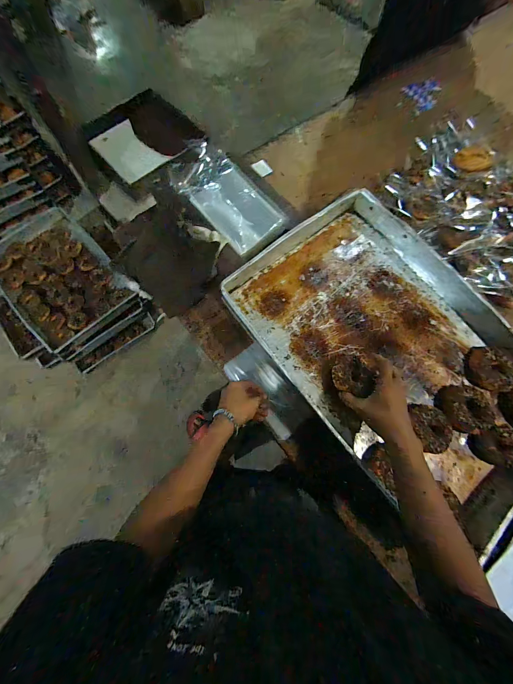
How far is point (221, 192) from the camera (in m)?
0.611
